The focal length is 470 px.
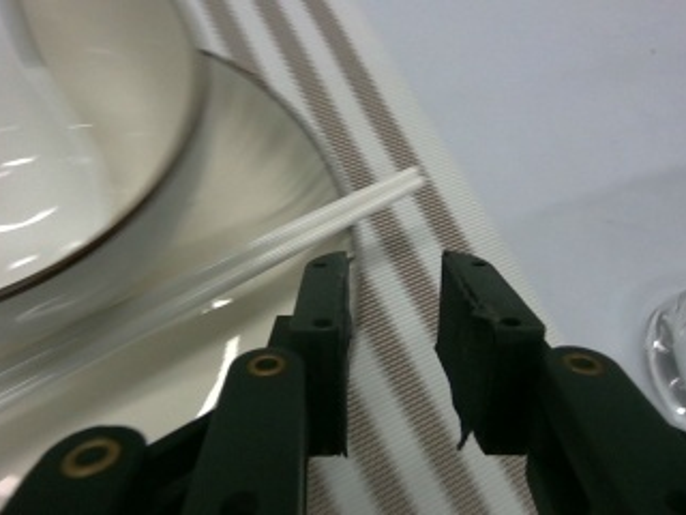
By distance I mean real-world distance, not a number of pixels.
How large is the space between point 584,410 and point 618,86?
243mm

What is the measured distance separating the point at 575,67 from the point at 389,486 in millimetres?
225

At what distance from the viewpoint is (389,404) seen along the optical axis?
0.16 metres

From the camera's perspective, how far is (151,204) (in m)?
0.10

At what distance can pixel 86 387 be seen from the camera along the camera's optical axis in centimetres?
14.6

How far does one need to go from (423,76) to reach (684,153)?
0.460 ft

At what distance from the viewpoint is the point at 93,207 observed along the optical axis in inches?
5.64

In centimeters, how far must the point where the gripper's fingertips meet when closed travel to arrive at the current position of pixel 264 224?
7.3

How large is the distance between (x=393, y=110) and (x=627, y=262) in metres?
0.12

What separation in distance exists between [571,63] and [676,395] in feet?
0.56

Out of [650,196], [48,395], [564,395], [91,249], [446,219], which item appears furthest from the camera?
[650,196]

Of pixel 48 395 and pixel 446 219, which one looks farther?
pixel 446 219

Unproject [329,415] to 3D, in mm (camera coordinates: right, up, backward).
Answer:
(-2, -26, -78)

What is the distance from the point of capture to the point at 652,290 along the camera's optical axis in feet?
0.65

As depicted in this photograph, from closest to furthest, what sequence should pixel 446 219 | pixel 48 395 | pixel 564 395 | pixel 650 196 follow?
1. pixel 564 395
2. pixel 48 395
3. pixel 446 219
4. pixel 650 196

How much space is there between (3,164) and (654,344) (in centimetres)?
24.0

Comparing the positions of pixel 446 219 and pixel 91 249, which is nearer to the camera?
pixel 91 249

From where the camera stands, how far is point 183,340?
0.15 metres

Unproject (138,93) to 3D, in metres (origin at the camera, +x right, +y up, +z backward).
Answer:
(-0.063, 0.051, -0.145)

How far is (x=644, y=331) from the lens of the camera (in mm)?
189

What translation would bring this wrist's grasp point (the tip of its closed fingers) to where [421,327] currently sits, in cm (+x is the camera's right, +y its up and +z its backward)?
(1.7, -1.9, -6.2)

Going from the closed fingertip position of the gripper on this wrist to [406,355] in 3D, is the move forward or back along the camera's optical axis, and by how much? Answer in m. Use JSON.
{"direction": "forward", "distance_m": 0.058}

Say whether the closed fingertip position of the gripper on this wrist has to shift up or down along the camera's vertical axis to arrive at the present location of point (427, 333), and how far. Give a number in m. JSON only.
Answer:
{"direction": "down", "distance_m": 0.021}

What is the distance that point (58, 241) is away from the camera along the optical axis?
140 mm

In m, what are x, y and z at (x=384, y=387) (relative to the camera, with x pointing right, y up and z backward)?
(0.015, -0.046, -0.165)

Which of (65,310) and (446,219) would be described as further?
(446,219)

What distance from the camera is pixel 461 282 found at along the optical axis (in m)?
0.09
